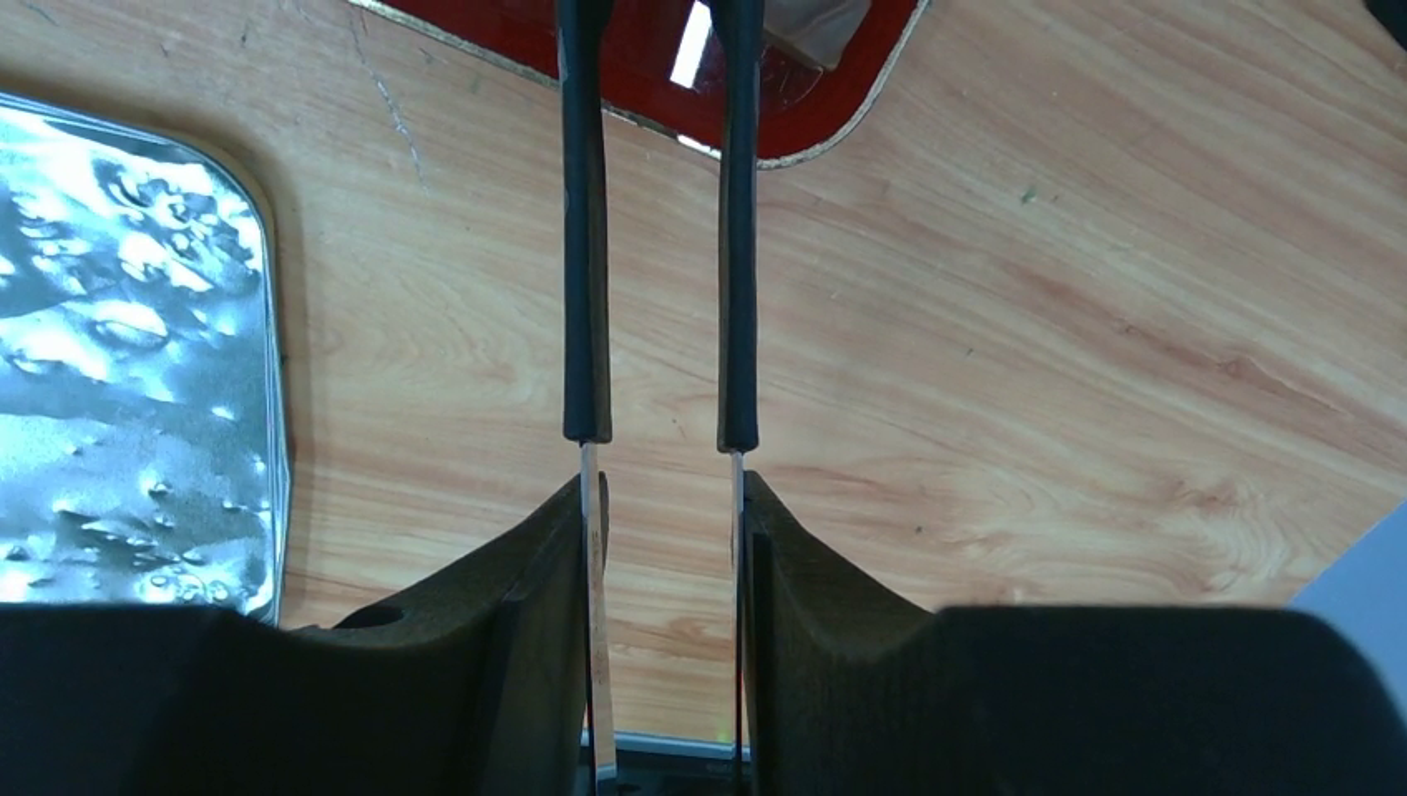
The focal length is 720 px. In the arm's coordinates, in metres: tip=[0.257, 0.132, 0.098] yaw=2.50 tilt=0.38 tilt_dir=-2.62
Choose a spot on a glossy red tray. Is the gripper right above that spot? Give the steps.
Glossy red tray: pixel (661, 62)
Going straight down, the gripper lands at: (636, 325)
Error right in the image: about 0.009 m
Error up in the image: about 0.074 m
Image right, in the arm's axes = (cos(yaw), sin(yaw)) = (cos(2.50), sin(2.50)) = (-0.801, 0.598)
Image up, in the arm's axes = (-sin(yaw), cos(yaw)) = (-0.598, -0.801)
Move = error right * image right + error up * image up = 0.009 * (-0.801, 0.598) + 0.074 * (-0.598, -0.801) = (-0.051, -0.054) m
New position = tip + move = (0.257, 0.132) + (-0.051, -0.054) = (0.206, 0.078) m
Length of the move = sqrt((-0.051)^2 + (-0.054)^2) = 0.074 m
Lined up (within 0.02 m)? 0.074 >= 0.02, so no
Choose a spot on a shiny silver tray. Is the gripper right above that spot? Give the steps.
Shiny silver tray: pixel (143, 438)
Going straight down, the gripper lands at: (636, 325)
Error right in the image: about -0.149 m
Error up in the image: about -0.026 m
Image right, in the arm's axes = (cos(yaw), sin(yaw)) = (cos(2.50), sin(2.50)) = (-0.801, 0.598)
Image up, in the arm's axes = (-sin(yaw), cos(yaw)) = (-0.598, -0.801)
Move = error right * image right + error up * image up = -0.149 * (-0.801, 0.598) + (-0.026) * (-0.598, -0.801) = (0.135, -0.068) m
New position = tip + move = (0.257, 0.132) + (0.135, -0.068) = (0.392, 0.064) m
Length of the move = sqrt(0.135^2 + (-0.068)^2) = 0.151 m
Lined up (within 0.02 m)? 0.151 >= 0.02, so no
